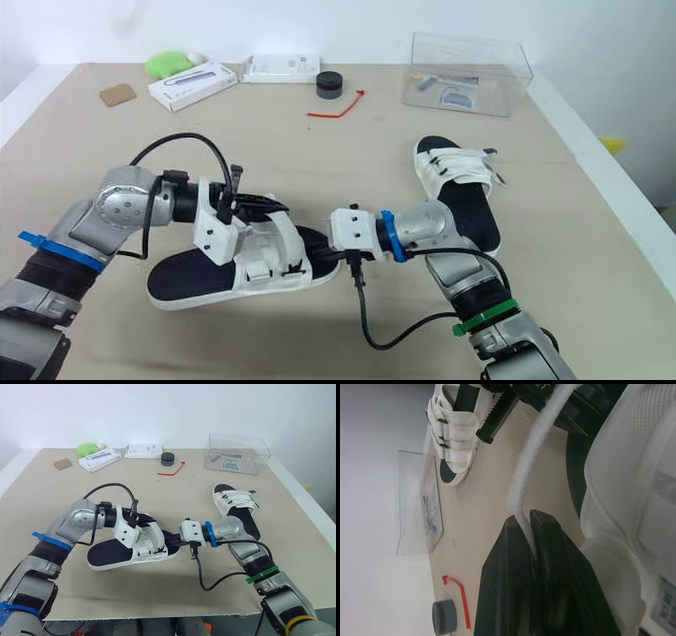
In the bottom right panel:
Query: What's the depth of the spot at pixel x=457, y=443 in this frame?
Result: 31.8 cm
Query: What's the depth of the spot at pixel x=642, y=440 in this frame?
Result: 8.3 cm
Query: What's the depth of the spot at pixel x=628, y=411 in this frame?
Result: 8.8 cm
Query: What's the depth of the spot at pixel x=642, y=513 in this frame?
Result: 8.5 cm
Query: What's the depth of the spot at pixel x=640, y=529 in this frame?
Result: 8.5 cm
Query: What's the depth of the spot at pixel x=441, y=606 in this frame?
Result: 42.5 cm
